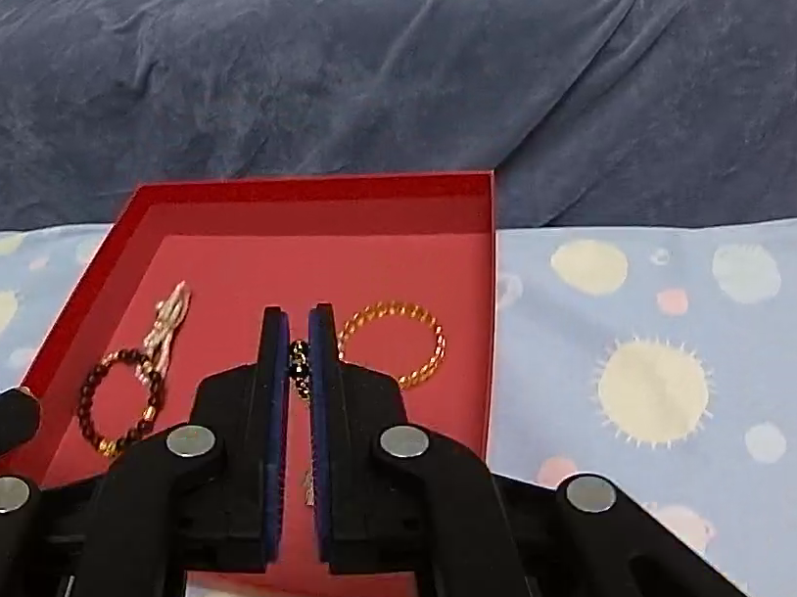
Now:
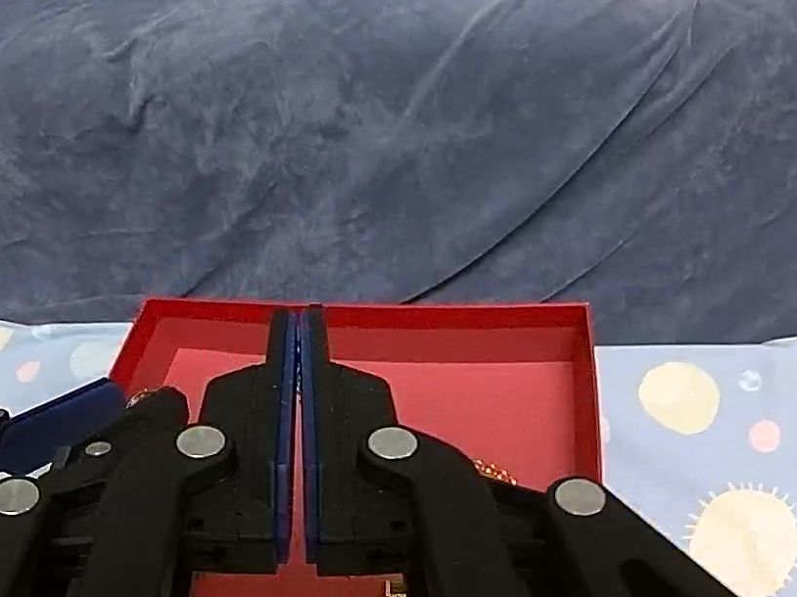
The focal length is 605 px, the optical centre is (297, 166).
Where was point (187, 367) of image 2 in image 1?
[173, 253]
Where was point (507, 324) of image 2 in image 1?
[428, 193]
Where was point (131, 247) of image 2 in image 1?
hidden
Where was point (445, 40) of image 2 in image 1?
[415, 5]
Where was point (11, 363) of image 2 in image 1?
[24, 260]
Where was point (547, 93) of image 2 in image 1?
[509, 51]
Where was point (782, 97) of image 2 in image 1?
[735, 54]
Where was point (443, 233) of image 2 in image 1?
hidden
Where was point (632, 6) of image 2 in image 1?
out of view
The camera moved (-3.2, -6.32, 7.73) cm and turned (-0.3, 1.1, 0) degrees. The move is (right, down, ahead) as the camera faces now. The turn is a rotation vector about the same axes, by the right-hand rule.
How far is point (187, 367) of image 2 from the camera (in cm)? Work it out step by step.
Same point in image 1: (173, 253)
Lens distortion: too large to triangulate
Estimated depth ≈ 34.2 cm
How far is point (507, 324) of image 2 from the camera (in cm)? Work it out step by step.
Same point in image 1: (428, 193)
Lens distortion: too large to triangulate
Estimated depth ≈ 27.6 cm
